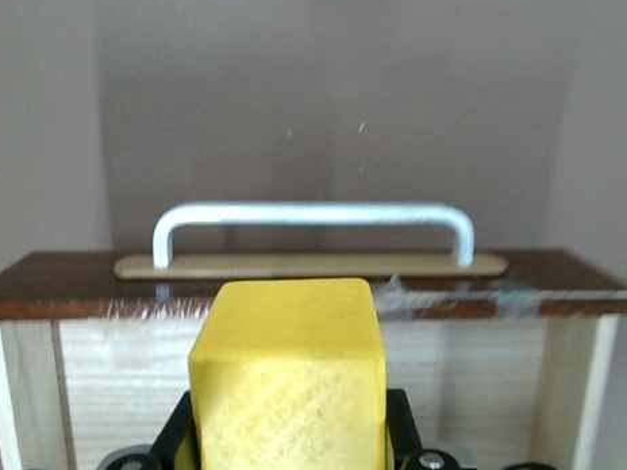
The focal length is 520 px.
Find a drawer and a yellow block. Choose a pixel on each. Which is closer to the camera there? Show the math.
Drawer: pixel (299, 265), depth ≈ 27.3 cm
Yellow block: pixel (288, 395), depth ≈ 13.4 cm
Compare the depths: 13.4 < 27.3
Closer: yellow block
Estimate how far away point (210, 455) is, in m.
0.14
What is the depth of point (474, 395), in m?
0.33
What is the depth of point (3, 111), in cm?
36.8
